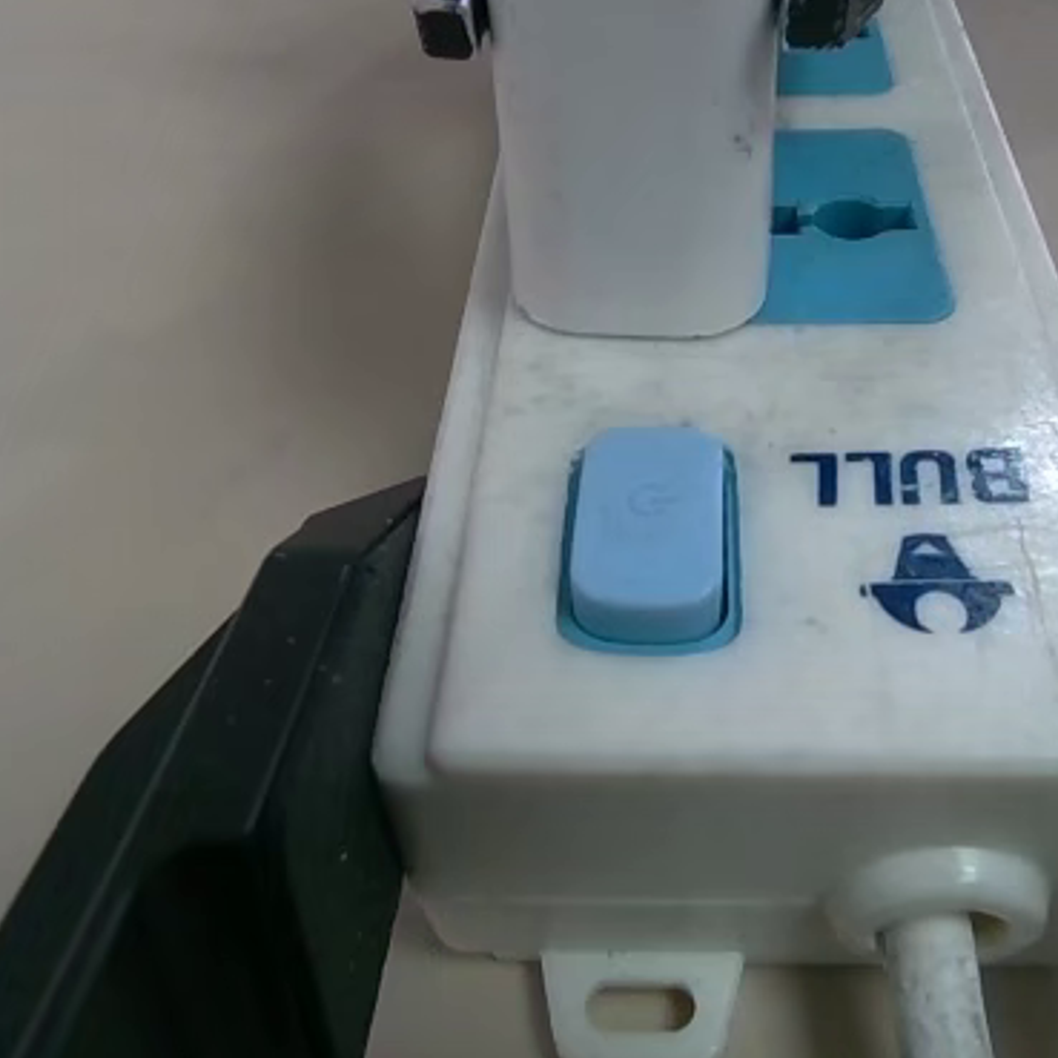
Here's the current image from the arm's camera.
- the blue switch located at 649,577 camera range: 8.0 cm
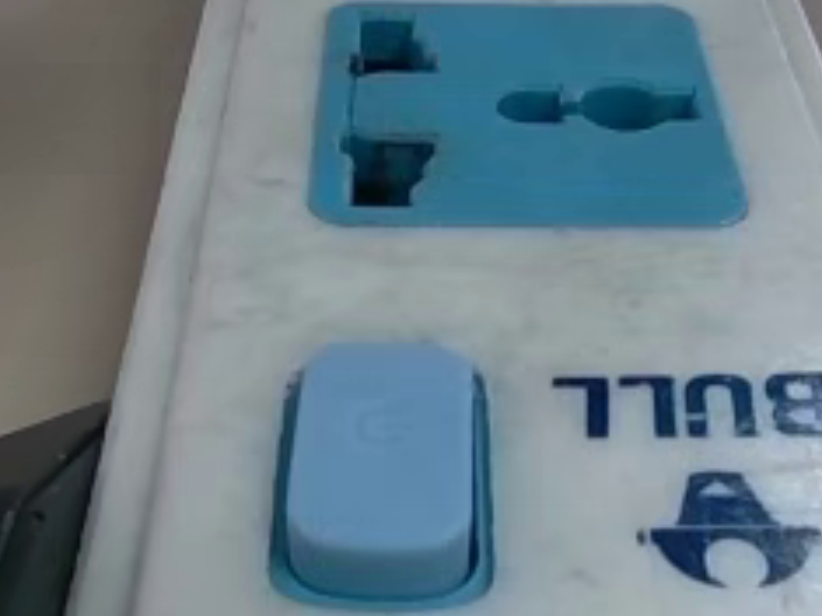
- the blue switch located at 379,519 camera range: 7.8 cm
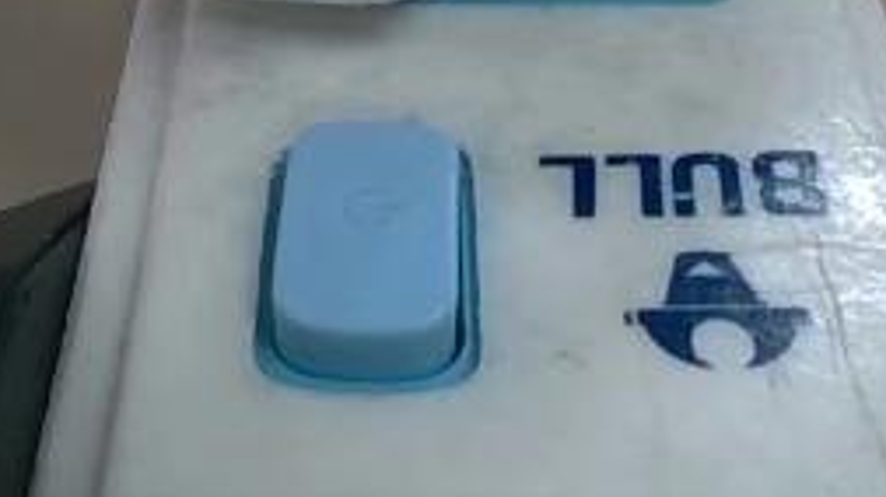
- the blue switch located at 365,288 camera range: 7.9 cm
